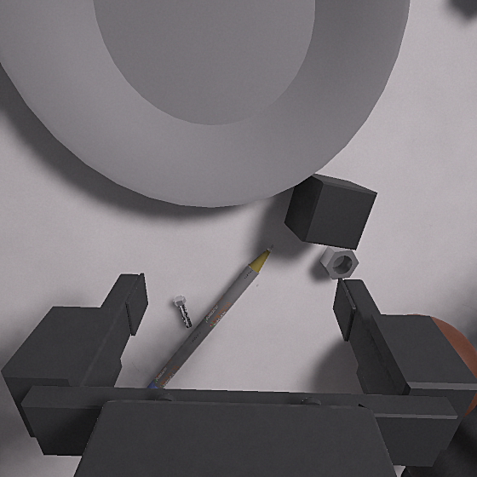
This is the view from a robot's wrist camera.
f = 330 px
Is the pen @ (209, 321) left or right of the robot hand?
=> left
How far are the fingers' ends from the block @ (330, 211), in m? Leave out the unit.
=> 0.063
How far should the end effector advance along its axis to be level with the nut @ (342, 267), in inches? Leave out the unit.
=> 2.8
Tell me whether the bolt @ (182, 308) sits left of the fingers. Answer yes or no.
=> Yes.
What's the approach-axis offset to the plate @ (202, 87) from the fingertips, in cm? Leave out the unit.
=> 6.3
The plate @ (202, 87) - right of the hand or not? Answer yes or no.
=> No.
